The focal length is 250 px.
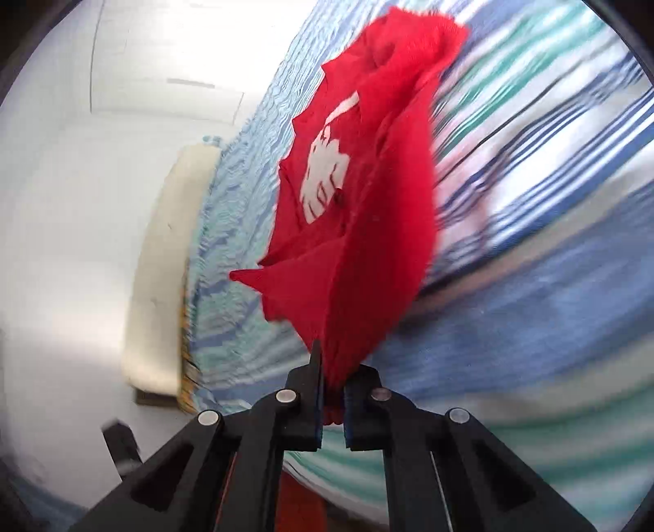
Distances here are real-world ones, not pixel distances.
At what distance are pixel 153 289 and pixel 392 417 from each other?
1343mm

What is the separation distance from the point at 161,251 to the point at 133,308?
1.125ft

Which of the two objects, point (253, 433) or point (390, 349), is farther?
point (390, 349)

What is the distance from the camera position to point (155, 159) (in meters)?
1.470

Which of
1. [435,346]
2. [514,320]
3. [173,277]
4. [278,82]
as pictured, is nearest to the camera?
[514,320]

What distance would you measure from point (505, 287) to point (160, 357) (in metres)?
1.302

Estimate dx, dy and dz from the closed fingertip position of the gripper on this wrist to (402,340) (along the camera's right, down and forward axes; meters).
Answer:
(0.044, 0.000, 0.016)

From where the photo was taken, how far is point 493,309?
0.096m

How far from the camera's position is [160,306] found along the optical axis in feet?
3.423

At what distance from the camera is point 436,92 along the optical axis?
131 mm

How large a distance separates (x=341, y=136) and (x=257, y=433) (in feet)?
0.885

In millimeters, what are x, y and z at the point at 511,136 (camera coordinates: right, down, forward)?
(93, -72, 86)

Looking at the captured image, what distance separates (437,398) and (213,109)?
8.797ft

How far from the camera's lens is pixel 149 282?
1.065 m

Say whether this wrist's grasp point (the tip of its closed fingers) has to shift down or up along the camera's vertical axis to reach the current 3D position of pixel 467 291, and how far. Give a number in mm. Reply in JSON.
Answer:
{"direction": "up", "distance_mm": 30}

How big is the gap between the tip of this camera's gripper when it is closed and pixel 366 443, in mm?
65

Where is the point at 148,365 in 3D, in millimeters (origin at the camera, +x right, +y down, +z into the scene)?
(-878, 421, 949)

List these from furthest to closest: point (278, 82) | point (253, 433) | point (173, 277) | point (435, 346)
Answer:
1. point (173, 277)
2. point (278, 82)
3. point (435, 346)
4. point (253, 433)

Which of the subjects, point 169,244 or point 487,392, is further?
point 169,244

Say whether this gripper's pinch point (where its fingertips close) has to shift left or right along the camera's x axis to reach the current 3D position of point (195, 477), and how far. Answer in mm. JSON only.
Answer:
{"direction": "left", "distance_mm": 35}

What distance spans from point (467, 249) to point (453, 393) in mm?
73

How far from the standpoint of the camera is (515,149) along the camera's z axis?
0.086 m

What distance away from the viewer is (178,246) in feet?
3.863

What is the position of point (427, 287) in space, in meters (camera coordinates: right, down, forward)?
(0.056, 0.005, 0.135)

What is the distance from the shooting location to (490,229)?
10.2 centimetres

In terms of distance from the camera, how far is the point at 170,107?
65.64 inches

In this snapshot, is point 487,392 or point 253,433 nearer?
point 253,433
